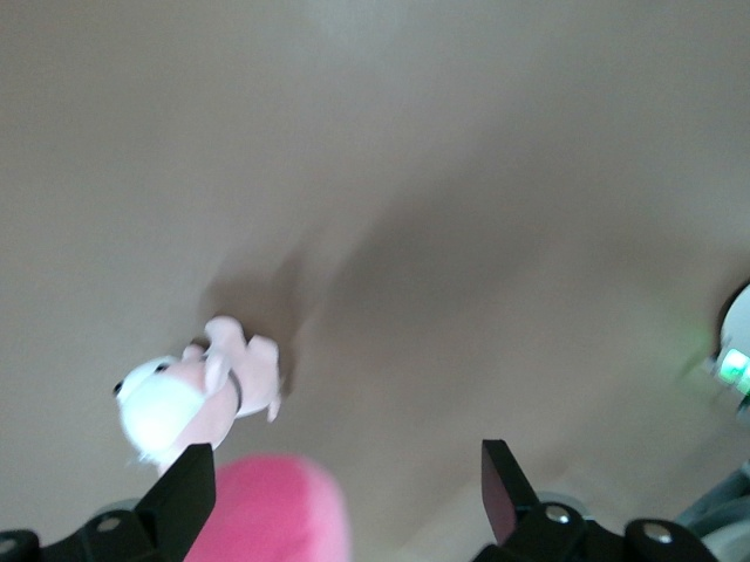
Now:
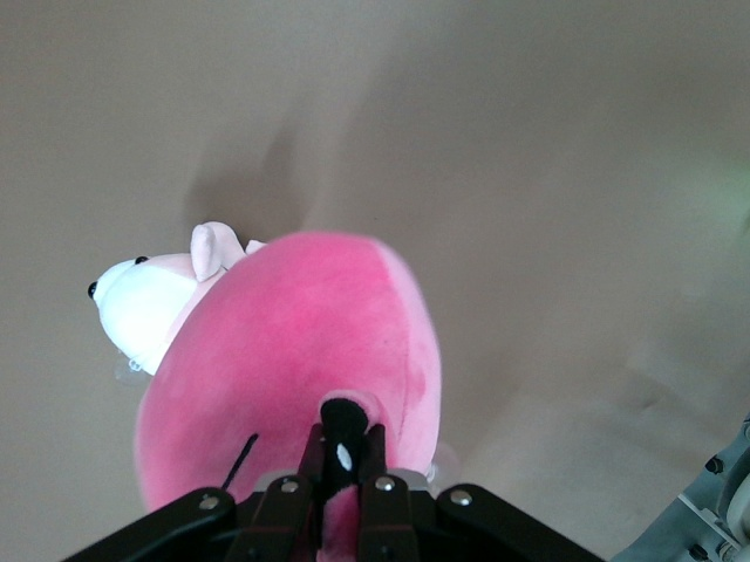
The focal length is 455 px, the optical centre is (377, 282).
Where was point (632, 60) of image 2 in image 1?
[602, 231]
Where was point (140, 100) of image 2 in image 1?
[176, 211]
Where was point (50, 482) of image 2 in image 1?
[43, 507]
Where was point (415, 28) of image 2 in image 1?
[421, 185]
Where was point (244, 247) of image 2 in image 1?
[248, 341]
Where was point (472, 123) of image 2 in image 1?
[460, 264]
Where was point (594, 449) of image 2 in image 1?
hidden
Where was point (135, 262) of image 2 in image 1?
[156, 369]
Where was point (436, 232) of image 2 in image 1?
[416, 345]
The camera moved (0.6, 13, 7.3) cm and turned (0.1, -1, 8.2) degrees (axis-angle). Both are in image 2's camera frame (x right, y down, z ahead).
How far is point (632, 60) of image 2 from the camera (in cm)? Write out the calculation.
Match in image 1: (602, 231)
Lens distortion: small
With the camera's turn undone = (602, 231) rotated by (-0.1, 1, -8.2) degrees = (602, 199)
Shift in y = 199 - 60 = 139 px
Pixels from centre = 199 - 282 = -83 px
Depth = (focal length * move down - pixels from centre * move ahead) / shift = (455 * 13 - (-83) * 7.3) / 139 = (5915 - (-605.9)) / 139 = 6520.9 / 139 = 46.9 cm
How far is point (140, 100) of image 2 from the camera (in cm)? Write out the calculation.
Match in image 1: (176, 211)
Lens distortion: small
With the camera's turn undone = (176, 211) rotated by (-0.1, 1, -8.2) degrees = (178, 241)
Shift in y = 241 - 100 = 141 px
Pixels from centre = 241 - 282 = -41 px
Depth = (focal length * move down - pixels from centre * move ahead) / shift = (455 * 13 - (-41) * 7.3) / 141 = (5915 - (-299.3)) / 141 = 6214.3 / 141 = 44.1 cm
